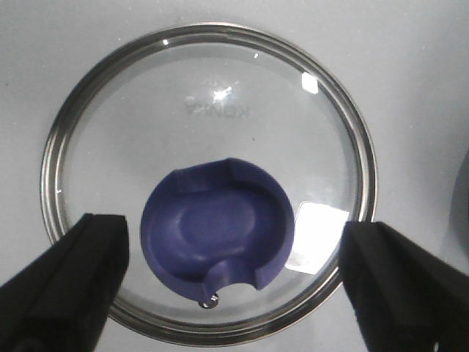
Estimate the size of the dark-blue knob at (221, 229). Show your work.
Physical size ≈ 6.2 cm
Edge pixels: (141, 248), (293, 214)
Apparent size = √((293 − 141)² + (248 − 214)²) = 156 px
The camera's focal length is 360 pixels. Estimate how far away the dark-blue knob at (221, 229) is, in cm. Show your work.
Depth = focal length × physical size / apparent size = 360 × 6.2 / 156 = 14.3 cm
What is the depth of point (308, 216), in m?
0.207
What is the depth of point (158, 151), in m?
0.194
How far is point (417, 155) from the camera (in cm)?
20.6
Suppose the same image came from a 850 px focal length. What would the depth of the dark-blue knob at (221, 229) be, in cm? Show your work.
Depth = focal length × physical size / apparent size = 850 × 6.2 / 156 = 33.8 cm
